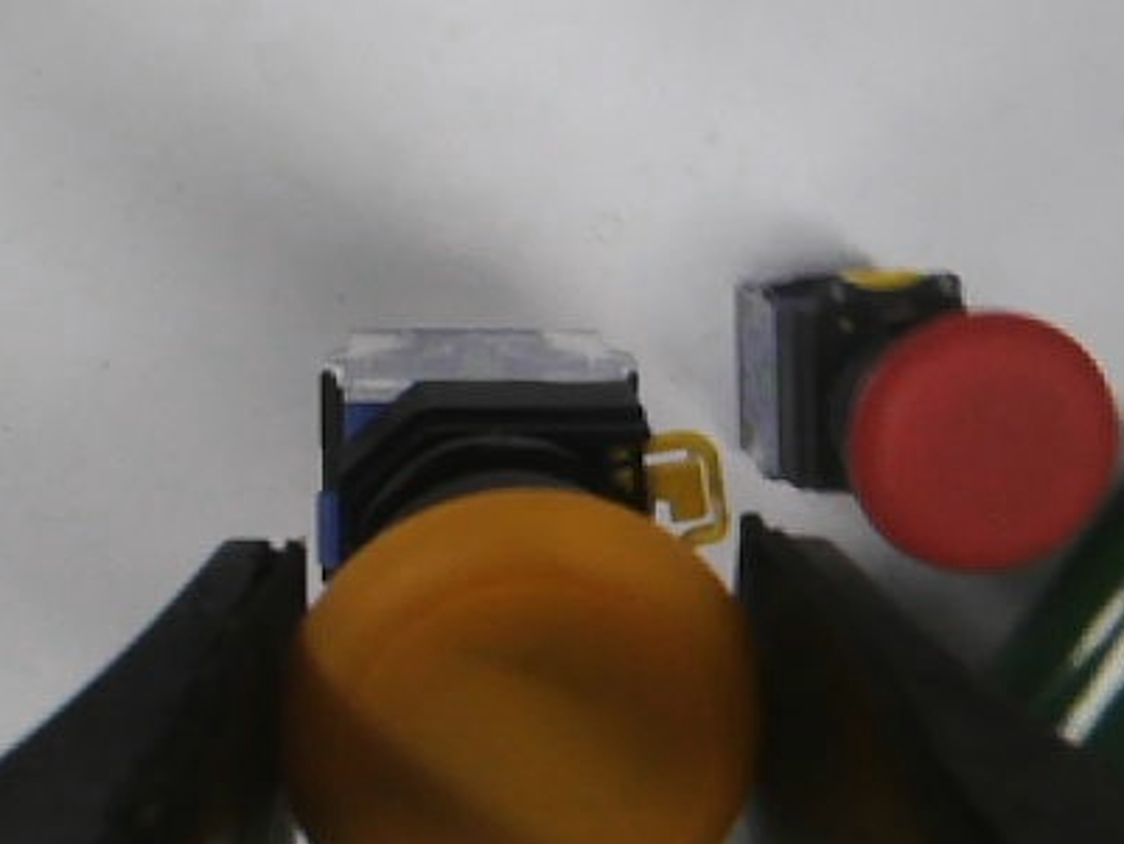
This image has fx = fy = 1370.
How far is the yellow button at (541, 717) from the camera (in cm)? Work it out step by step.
Physical size ≈ 3.7 cm
Edges: (287, 717), (758, 717)
Size in the image = 758 - 287 = 471 px
Distance from the camera = focal length × physical size / size in the image = 1370 × 3.7 / 471 = 10.8 cm
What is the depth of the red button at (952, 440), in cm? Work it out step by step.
Physical size ≈ 3.9 cm
Edges: (847, 440), (1116, 440)
Size in the image = 1116 - 847 = 269 px
Distance from the camera = focal length × physical size / size in the image = 1370 × 3.9 / 269 = 19.9 cm
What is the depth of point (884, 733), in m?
0.089
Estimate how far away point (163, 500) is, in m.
0.253
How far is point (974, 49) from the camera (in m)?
0.262
